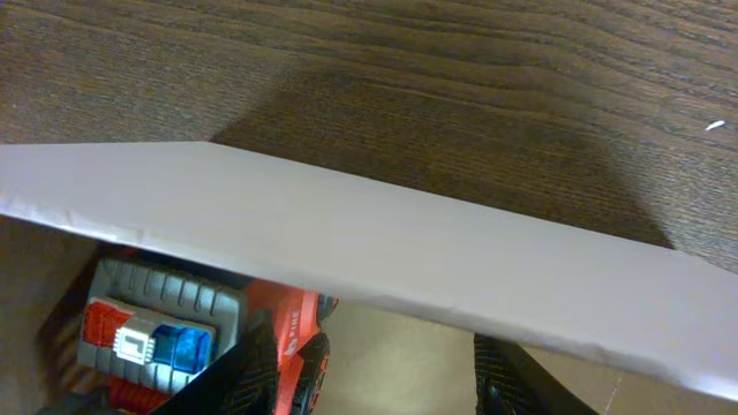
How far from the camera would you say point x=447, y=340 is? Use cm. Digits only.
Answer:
15.2
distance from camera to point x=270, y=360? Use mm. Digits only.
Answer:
90
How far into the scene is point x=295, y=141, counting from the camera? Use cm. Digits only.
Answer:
14.5
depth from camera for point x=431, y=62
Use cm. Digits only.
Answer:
13.4
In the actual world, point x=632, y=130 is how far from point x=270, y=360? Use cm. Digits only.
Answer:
14.0
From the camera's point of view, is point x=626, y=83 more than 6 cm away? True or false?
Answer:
True.
